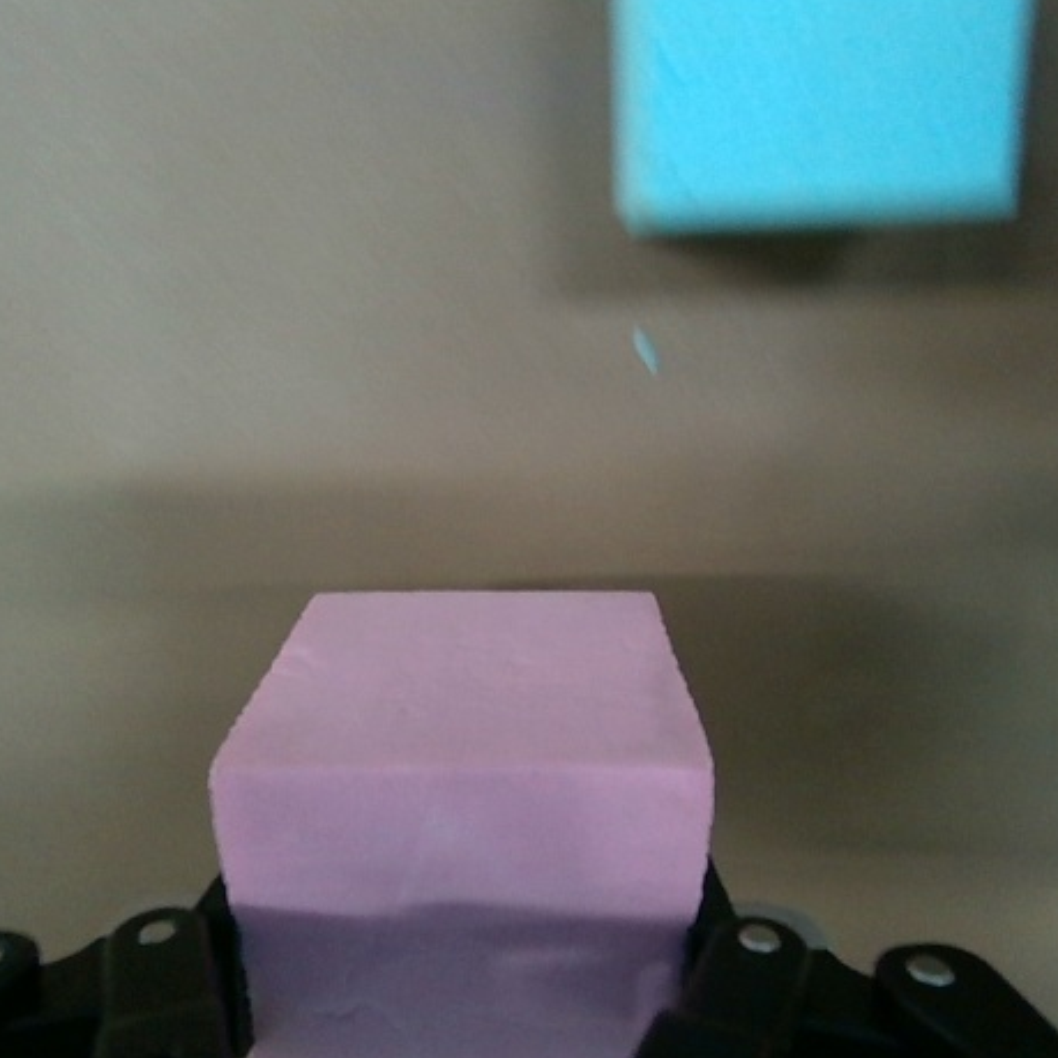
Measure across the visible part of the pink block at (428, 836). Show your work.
Real size ≈ 6.2 cm
Opposite edges: (217, 836), (706, 836)
Size in pixels = 706 − 217 = 489 px
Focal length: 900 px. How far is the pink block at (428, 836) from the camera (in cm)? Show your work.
Depth = focal length × real size / size in pixels = 900 × 6.2 / 489 = 11.4 cm
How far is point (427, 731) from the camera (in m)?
0.116
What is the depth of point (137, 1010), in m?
0.092
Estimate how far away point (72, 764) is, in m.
0.254
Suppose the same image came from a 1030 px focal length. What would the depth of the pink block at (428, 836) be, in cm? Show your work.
Depth = focal length × real size / size in pixels = 1030 × 6.2 / 489 = 13.1 cm
